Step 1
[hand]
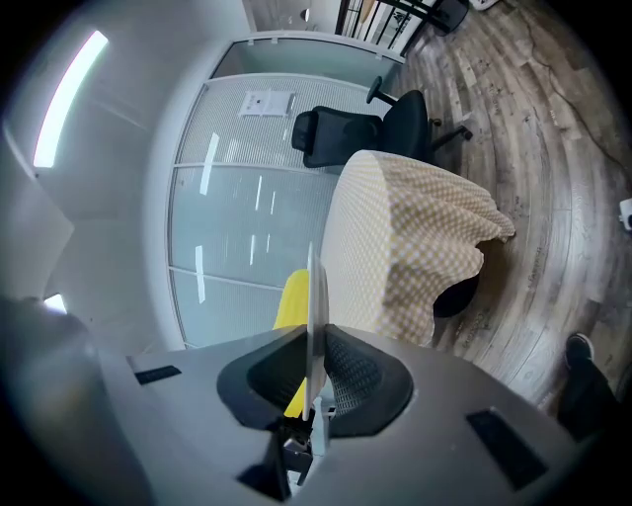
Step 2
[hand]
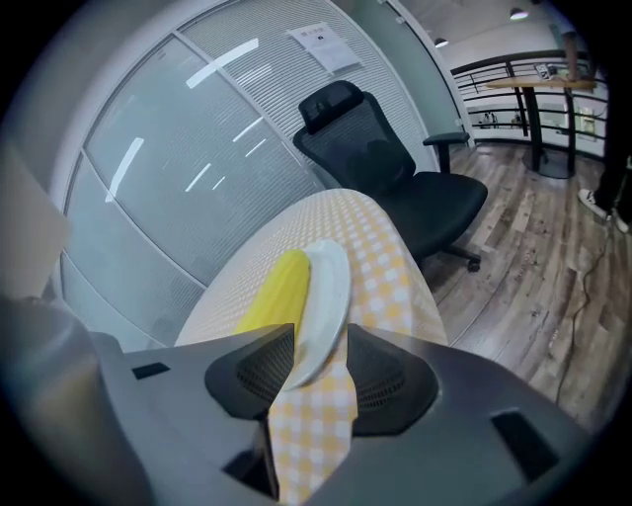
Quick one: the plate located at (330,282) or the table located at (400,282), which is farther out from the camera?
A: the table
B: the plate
B
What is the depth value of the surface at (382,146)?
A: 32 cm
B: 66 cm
B
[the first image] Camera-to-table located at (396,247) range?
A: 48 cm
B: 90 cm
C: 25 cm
C
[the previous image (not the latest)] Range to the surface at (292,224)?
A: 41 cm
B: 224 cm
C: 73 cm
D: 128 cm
D
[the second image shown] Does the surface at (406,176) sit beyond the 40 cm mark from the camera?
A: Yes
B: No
A
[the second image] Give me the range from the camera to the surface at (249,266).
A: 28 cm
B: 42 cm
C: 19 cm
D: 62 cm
B
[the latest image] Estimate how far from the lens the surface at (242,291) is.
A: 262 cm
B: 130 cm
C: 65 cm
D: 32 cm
D
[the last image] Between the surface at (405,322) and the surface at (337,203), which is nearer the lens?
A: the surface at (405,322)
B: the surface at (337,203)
A
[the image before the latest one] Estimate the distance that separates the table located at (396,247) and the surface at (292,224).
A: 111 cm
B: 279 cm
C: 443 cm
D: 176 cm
A
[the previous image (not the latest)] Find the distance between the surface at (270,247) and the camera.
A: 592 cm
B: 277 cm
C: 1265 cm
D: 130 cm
D
